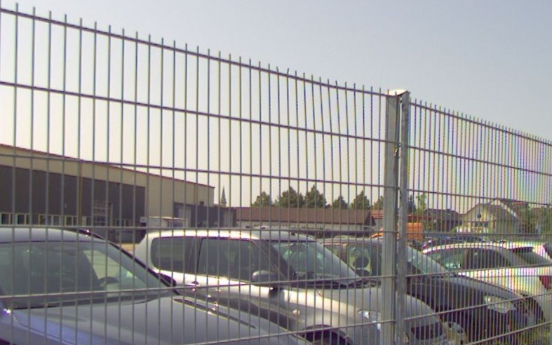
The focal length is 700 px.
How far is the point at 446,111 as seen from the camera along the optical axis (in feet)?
11.6

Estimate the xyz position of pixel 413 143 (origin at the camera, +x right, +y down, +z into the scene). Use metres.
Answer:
(0.64, -0.13, 3.32)

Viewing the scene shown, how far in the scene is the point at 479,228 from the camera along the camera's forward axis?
4.00 metres

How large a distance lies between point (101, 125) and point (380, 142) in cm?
135

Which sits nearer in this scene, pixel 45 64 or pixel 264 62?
pixel 45 64

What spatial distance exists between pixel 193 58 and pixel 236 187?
473mm

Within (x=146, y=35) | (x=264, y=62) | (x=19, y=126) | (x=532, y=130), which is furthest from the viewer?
(x=532, y=130)

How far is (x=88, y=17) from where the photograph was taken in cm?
218

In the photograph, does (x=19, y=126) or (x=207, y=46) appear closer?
(x=19, y=126)

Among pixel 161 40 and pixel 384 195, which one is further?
pixel 384 195

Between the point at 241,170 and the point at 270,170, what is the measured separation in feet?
0.47

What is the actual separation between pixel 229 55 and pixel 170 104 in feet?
1.12

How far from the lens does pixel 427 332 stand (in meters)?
6.43

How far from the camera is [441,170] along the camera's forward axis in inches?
136

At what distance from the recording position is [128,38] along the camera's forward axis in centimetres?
232

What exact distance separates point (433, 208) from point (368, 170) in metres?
0.58

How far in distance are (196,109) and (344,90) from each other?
0.81 metres

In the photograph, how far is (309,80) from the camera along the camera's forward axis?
2.94 meters

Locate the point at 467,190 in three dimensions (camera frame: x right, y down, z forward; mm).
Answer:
(1026, 98, 3833)

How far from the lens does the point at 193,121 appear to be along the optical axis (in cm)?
245

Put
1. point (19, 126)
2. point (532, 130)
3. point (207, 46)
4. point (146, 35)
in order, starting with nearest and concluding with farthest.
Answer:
point (19, 126) → point (146, 35) → point (207, 46) → point (532, 130)

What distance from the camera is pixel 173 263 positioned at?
2.39 m

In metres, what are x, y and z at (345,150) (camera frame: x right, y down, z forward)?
(0.29, -0.09, 3.01)
